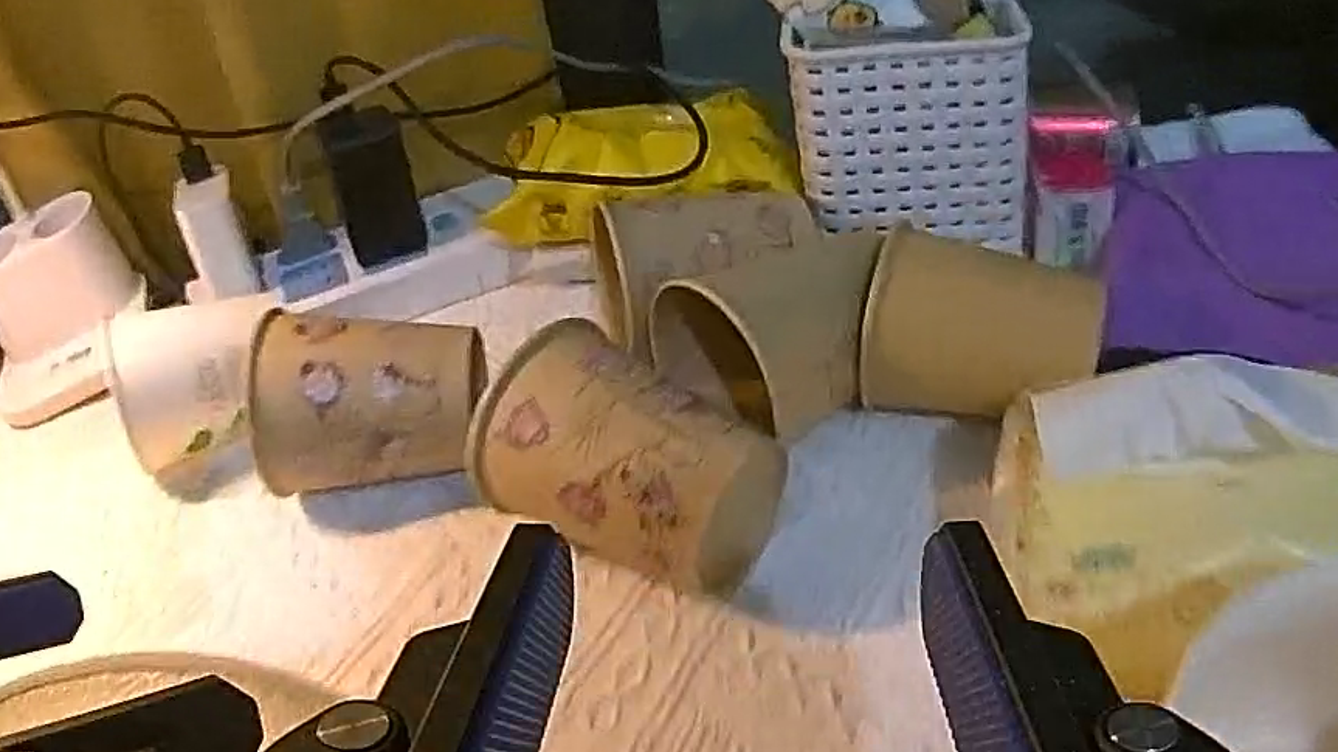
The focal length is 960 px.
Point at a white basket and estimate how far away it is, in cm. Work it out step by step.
Pixel: (909, 131)
Opposite edges: (796, 121), (1026, 128)
Size in pixels = √((1026 − 796)² + (128 − 121)²) = 230 px
Actual size ≈ 9.5 cm
Depth = focal length × actual size / size in pixels = 960 × 9.5 / 230 = 39.7 cm
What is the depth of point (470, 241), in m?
0.450
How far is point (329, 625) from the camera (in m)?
0.294
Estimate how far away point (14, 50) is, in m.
0.370
